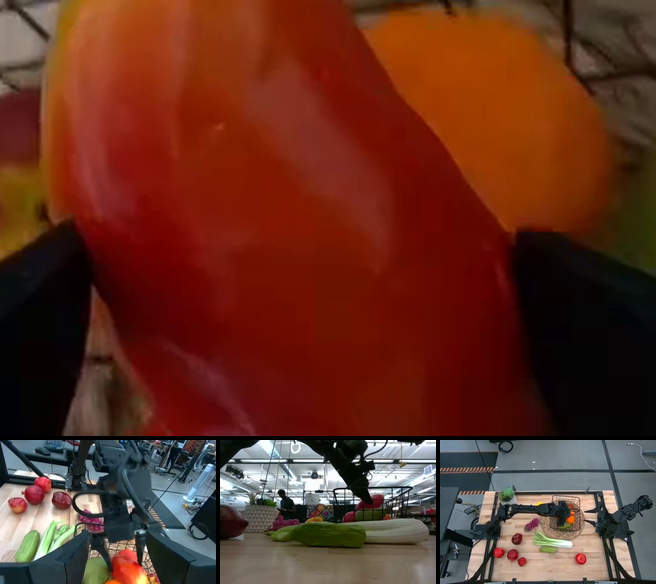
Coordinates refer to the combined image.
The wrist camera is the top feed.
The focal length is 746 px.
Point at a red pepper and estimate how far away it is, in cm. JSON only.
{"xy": [275, 215], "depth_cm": 9.3}
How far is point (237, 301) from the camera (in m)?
0.094
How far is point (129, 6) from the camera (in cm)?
9.6
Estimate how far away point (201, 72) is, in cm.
9.3
